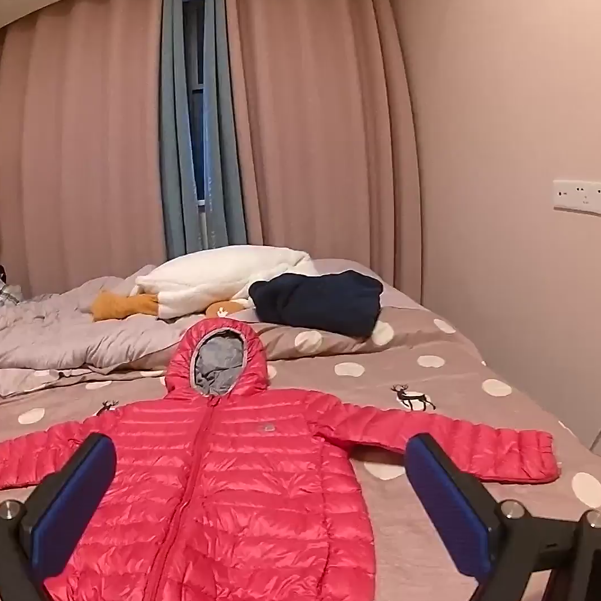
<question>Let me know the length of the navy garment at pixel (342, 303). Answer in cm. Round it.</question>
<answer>about 34 cm</answer>
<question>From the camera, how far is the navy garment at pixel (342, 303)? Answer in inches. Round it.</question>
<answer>about 33 in</answer>
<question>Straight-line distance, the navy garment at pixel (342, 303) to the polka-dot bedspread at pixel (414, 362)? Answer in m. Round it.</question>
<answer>about 0.23 m</answer>
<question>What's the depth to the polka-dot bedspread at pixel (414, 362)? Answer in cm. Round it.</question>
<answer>about 75 cm</answer>
